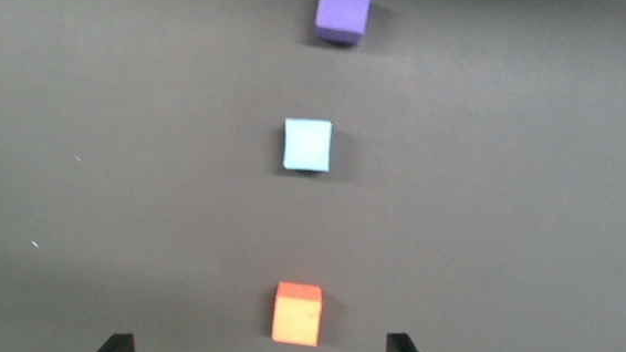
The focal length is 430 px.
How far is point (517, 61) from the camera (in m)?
0.58
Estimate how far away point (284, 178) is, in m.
0.62
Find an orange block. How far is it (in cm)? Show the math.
Position in the image: (298, 301)
Edge pixels: (294, 343), (300, 284)
Apparent size = sqrt((300 - 294)^2 + (343 - 284)^2) = 59 px
Physical size: about 8.1 cm
Distance = focal length * physical size / apparent size = 430 * 8.1 / 59 = 59.0 cm
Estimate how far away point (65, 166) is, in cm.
63.9
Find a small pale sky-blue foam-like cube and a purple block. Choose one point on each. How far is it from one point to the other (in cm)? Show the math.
Small pale sky-blue foam-like cube: pixel (308, 135), depth: about 54.9 cm
Purple block: pixel (342, 8), depth: about 53.5 cm
Gap in the image plane: about 16.4 cm
Depth gap = 54.9 - 53.5 = 1.4 cm
Distance = sqrt(gap in the image plane^2 + depth gap^2) = sqrt(16.4^2 + 1.4^2) = 16.5 cm
